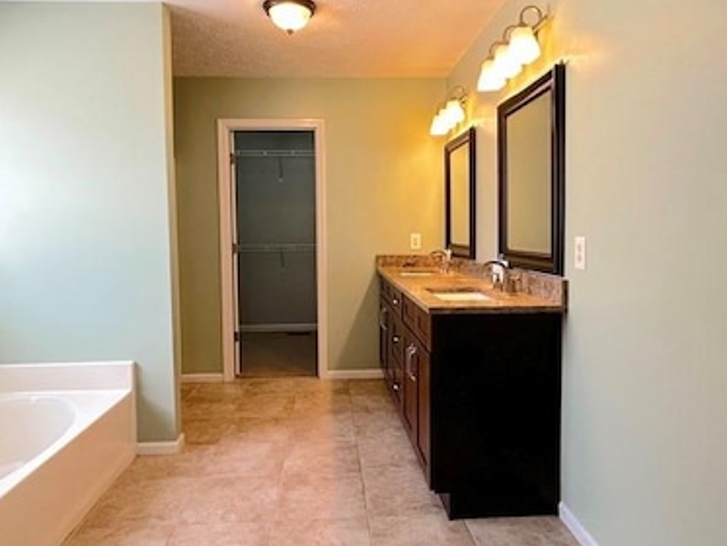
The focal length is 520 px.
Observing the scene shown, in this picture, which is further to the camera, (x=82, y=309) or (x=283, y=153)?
(x=283, y=153)

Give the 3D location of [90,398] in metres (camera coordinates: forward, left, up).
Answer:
(2.62, 1.39, -0.63)

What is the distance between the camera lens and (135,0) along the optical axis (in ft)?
8.27

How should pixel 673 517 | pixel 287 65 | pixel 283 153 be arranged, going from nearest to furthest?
pixel 673 517 → pixel 287 65 → pixel 283 153

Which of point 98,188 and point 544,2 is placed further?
point 98,188

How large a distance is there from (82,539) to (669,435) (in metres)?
2.10

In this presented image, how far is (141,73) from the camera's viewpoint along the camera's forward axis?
257 centimetres

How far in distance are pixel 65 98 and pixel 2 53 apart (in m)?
0.36

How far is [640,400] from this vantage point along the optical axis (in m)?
1.59

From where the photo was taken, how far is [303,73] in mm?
3823

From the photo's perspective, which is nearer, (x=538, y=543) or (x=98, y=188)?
(x=538, y=543)

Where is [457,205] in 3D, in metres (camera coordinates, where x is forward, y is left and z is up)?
(3.60, -0.64, 0.48)

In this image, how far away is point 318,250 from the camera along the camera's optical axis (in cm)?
408

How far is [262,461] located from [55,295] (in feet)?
4.55

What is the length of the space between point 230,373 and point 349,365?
0.94 metres

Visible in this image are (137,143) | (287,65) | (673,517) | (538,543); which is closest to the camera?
(673,517)

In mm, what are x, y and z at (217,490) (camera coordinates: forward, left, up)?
(2415, 681, -998)

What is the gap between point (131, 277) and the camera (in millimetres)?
2704

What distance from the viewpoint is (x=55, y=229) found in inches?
104

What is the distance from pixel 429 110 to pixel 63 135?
259 cm

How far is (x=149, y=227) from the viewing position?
2.69 metres

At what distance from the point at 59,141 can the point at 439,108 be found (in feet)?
8.43

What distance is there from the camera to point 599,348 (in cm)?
183
